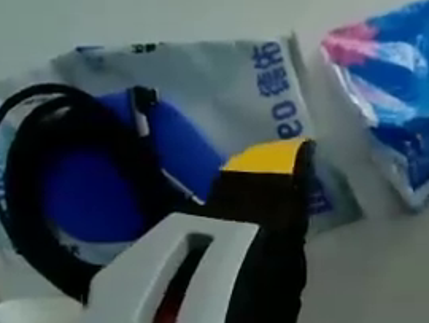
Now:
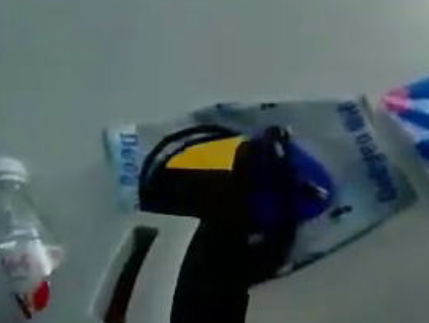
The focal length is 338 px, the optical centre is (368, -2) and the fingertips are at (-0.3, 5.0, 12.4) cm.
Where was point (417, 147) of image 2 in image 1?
[372, 129]
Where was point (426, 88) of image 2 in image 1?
[403, 24]
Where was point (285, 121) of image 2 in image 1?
[162, 77]
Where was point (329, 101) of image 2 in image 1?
[240, 41]
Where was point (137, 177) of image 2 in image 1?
out of view
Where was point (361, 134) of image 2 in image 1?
[281, 102]
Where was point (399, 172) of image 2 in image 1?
[336, 173]
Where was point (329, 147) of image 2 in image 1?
[228, 121]
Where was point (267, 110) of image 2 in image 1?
[144, 56]
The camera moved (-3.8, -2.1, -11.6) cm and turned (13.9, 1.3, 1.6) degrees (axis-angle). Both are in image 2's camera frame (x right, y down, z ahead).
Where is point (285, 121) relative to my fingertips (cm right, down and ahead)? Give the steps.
In image 1: (162, 77)
Lens distortion: too large to triangulate
Depth by eye ≈ 24.6 cm
Right of the camera ≈ -6.6 cm
Down from the camera ≈ 9.6 cm
From the fingertips = (right, down, depth) - fingertips = (-6.6, 9.6, 24.6) - (-0.3, 5.0, 12.4) = (-6.3, 4.6, 12.2) cm
Between the fingers? no
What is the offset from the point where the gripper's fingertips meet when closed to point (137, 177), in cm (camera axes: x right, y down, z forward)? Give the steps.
In image 1: out of view, so can't triangulate
Depth by eye ≈ 16.4 cm
Right of the camera ≈ -15.7 cm
Down from the camera ≈ 12.1 cm
From the fingertips = (right, down, depth) - fingertips = (-15.7, 12.1, 16.4) - (-0.3, 5.0, 12.4) = (-15.4, 7.1, 4.0) cm
Between the fingers? no
